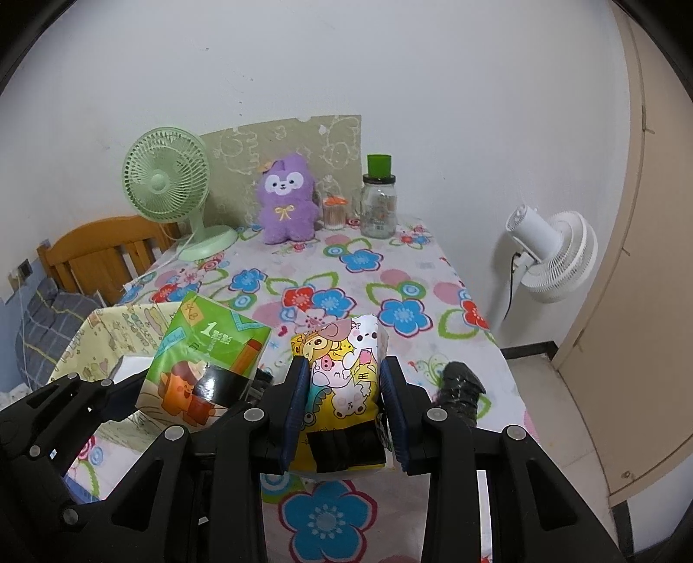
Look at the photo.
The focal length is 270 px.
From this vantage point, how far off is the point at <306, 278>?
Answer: Around 0.472 metres
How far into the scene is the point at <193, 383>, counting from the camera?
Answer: Around 0.107 metres
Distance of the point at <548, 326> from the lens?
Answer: Around 1.010 metres
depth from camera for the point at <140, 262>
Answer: Around 0.714 metres
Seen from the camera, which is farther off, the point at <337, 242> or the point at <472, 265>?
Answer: The point at <472, 265>
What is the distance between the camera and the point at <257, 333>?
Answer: Around 0.128 metres
